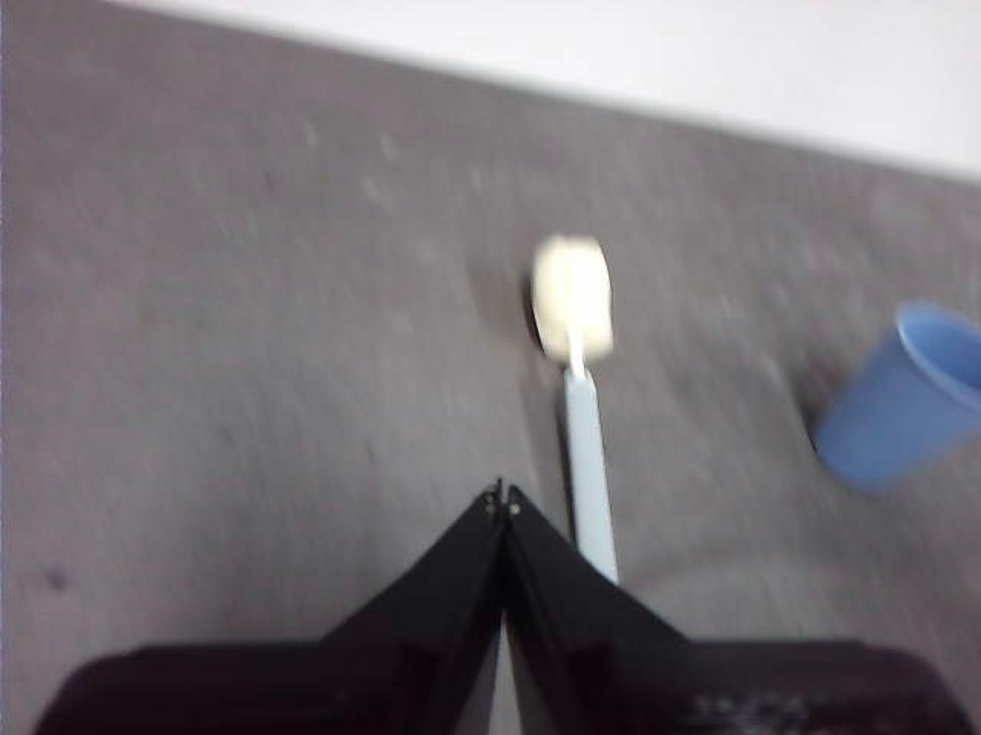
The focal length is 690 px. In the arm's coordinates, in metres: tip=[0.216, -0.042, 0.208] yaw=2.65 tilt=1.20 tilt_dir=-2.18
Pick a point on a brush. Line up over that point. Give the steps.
Brush: at (583, 398)
Going straight down, the gripper lands: below the picture
Offset right in the picture: about 0.099 m
Offset up in the picture: about 0.218 m
Picture right, in the arm's axes = (cos(yaw), sin(yaw)) = (cos(2.65), sin(2.65)) = (-0.882, 0.472)
Picture up, in the arm's axes = (-sin(yaw), cos(yaw)) = (-0.472, -0.882)
Move = offset right * picture right + offset up * picture up = 0.099 * (-0.882, 0.472) + 0.218 * (-0.472, -0.882) = (-0.190, -0.146) m
Goal = tip + move = (0.216, -0.042) + (-0.190, -0.146) = (0.026, -0.188) m
Length of the move = sqrt((-0.190)^2 + (-0.146)^2) = 0.240 m
Lined up to begin with (within 0.02 m)? 0.240 >= 0.02, so no
